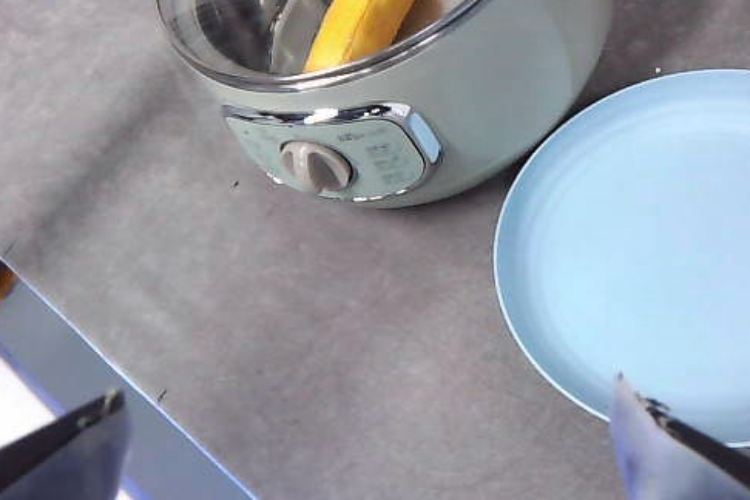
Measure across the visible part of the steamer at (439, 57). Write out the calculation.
Real size ~ 22.8 cm
Edges: (181, 57), (597, 57)
Apparent size = 597 - 181 = 416 px
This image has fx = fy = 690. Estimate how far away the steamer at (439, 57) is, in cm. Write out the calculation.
Depth = focal length * real size / apparent size = 690 * 22.8 / 416 = 37.8 cm
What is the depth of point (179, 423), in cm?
43.8
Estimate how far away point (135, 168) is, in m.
0.553
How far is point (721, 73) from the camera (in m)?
0.373
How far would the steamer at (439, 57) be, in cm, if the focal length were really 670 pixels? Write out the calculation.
Depth = focal length * real size / apparent size = 670 * 22.8 / 416 = 36.7 cm
